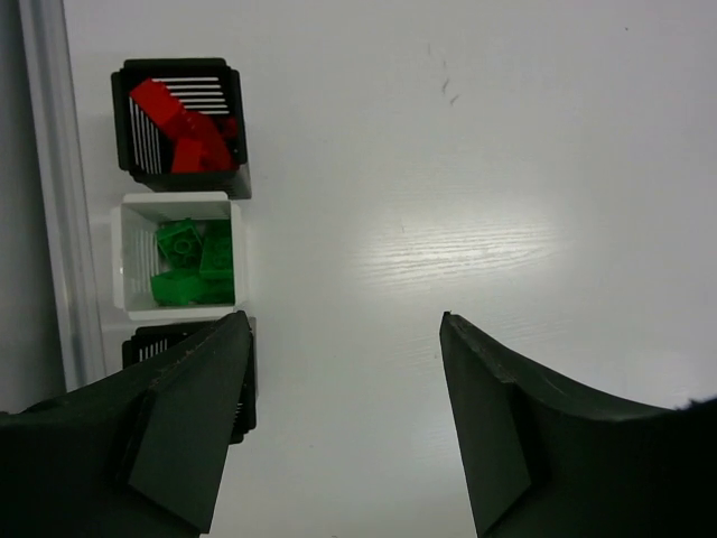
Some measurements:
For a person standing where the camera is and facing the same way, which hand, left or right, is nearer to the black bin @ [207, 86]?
left
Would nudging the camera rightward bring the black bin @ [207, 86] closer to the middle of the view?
no
